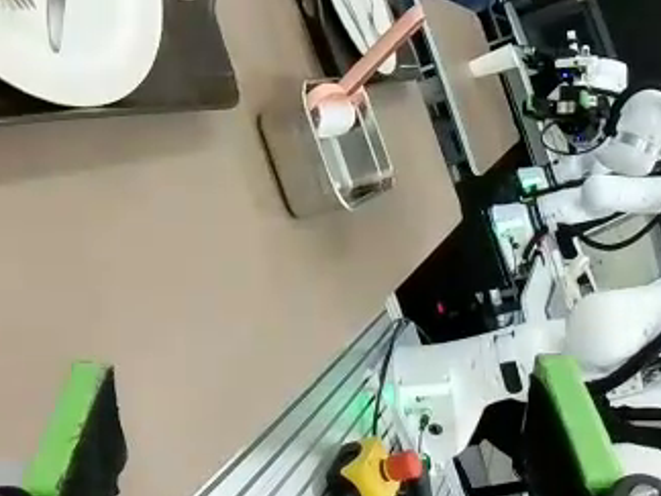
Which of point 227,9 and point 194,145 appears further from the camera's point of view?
point 227,9

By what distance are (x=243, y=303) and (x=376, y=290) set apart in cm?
26.9

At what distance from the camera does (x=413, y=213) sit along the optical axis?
1.01 meters

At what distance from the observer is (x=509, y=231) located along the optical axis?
2200 millimetres

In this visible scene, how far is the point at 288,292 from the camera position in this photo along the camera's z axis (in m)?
0.63

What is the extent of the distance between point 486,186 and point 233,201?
1.74 metres

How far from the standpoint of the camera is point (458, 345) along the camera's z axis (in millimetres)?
1163

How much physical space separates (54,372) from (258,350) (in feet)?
0.69

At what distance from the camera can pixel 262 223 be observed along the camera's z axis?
624 millimetres

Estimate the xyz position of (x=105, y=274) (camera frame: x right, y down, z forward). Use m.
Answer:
(-0.135, 0.017, 0.432)

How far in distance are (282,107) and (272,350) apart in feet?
0.71

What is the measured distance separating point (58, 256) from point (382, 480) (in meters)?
0.61

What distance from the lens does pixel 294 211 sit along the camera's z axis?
67.2cm

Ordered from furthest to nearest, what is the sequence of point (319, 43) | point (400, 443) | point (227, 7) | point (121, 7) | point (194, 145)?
1. point (400, 443)
2. point (319, 43)
3. point (227, 7)
4. point (194, 145)
5. point (121, 7)

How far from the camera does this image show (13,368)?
34.9 centimetres

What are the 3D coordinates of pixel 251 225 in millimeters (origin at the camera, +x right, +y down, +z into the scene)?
(-65, -18, 608)

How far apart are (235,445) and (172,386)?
73 mm

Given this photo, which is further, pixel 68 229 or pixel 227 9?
pixel 227 9

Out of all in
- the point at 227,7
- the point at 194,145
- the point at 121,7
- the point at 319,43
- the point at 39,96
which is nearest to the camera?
the point at 39,96

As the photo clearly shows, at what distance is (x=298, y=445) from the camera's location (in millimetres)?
862

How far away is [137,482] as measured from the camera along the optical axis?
16.05 inches

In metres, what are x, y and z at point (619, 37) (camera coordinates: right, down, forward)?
(1.747, -1.230, 4.102)

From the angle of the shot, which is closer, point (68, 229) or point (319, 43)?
point (68, 229)
